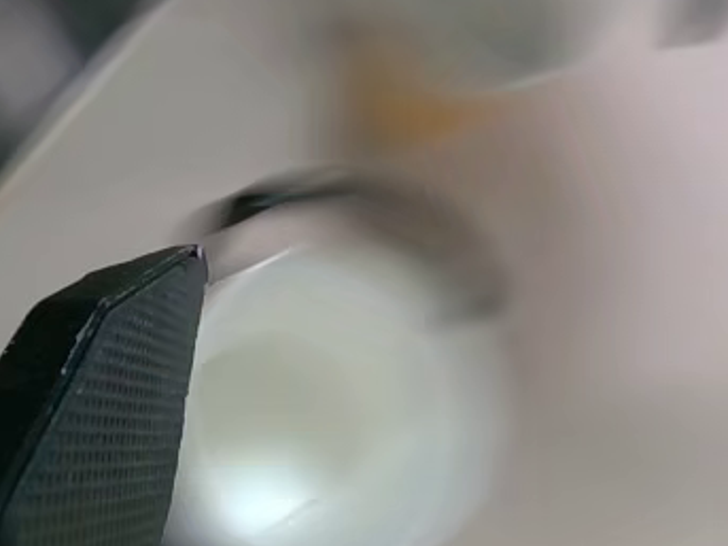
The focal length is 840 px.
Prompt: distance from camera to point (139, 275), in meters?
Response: 0.09 metres

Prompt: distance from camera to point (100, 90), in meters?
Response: 0.30 metres

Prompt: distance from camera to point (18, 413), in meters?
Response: 0.07 metres

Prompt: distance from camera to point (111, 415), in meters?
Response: 0.08 metres

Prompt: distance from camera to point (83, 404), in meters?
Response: 0.07 metres

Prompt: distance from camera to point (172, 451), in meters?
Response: 0.09 metres

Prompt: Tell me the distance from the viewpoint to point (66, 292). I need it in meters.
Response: 0.08 metres

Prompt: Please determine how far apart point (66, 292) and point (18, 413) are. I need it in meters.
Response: 0.02 metres

